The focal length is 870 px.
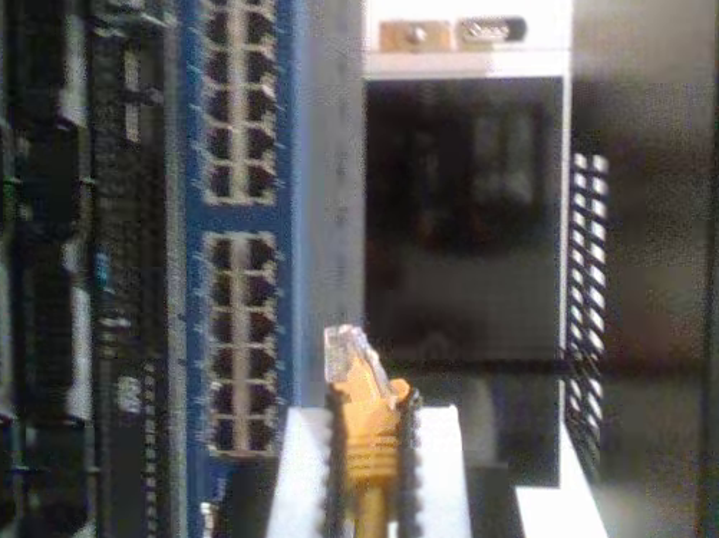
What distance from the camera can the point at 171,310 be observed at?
0.33 meters

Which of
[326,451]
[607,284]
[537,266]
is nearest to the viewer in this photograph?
[326,451]

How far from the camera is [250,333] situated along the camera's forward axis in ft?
1.10

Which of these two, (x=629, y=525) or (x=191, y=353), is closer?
(x=191, y=353)

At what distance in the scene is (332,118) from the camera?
1.337 feet

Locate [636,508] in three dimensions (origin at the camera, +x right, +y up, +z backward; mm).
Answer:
(137, -118, -435)

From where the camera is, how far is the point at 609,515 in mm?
507

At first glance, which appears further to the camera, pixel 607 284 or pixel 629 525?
pixel 607 284

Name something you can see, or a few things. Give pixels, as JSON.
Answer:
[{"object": "yellow-orange cable", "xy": [372, 458]}]

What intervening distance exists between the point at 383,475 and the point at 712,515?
237mm

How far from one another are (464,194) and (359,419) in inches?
107.97

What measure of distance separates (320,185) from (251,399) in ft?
0.32

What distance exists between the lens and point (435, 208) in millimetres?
2856

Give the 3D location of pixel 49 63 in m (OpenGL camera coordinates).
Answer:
(-0.111, 0.074, -0.316)

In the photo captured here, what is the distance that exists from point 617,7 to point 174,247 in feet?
1.06

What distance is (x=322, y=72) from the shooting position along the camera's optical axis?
376 millimetres

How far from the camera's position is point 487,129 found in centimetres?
282.2

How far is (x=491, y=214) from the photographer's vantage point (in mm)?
2838
